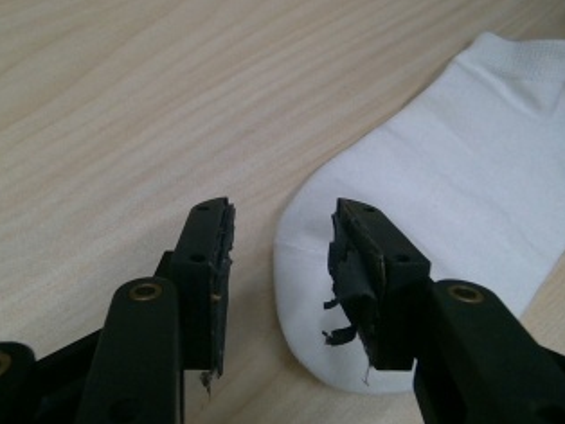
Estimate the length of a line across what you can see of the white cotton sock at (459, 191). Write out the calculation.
Physical size ~ 8.3 cm
Endpoints: (395, 115), (538, 286)
Apparent size = sqrt((538 - 395)**2 + (286 - 115)**2) = 223 px
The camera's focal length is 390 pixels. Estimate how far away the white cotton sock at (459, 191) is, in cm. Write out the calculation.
Depth = focal length * physical size / apparent size = 390 * 8.3 / 223 = 14.5 cm
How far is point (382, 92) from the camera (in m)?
0.165
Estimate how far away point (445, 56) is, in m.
0.178
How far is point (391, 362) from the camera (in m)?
0.076
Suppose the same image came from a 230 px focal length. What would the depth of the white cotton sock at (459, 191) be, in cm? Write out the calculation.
Depth = focal length * physical size / apparent size = 230 * 8.3 / 223 = 8.6 cm
